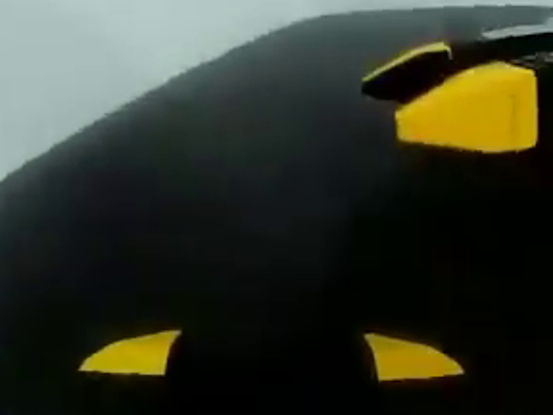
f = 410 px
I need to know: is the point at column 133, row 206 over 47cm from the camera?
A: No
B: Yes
A
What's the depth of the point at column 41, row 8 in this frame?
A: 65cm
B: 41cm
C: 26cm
B
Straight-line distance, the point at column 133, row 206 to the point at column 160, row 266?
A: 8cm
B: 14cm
A
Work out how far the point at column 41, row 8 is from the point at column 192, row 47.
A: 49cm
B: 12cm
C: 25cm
C
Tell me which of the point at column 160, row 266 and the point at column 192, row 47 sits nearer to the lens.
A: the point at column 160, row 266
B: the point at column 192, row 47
A
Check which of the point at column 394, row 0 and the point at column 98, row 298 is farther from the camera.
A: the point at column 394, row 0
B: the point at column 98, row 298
A
